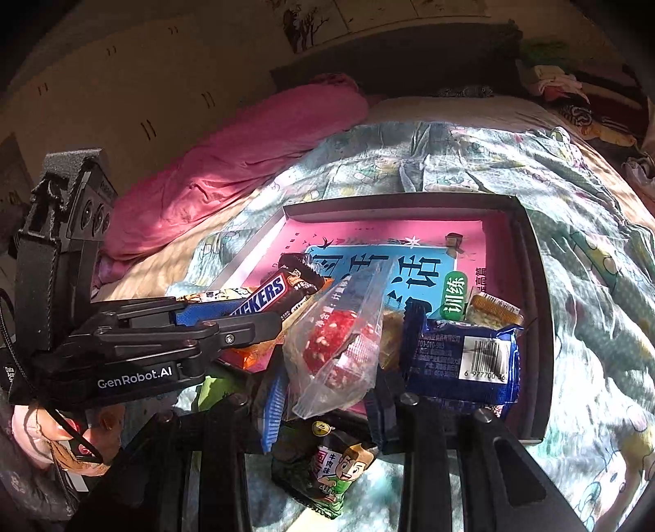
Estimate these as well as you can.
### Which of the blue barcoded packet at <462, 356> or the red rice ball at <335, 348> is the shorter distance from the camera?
red rice ball

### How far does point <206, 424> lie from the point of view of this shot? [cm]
6.3

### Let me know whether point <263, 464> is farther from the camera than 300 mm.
no

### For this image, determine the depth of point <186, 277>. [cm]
36.5

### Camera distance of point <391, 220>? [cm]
27.4

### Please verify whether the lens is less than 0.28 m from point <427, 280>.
yes

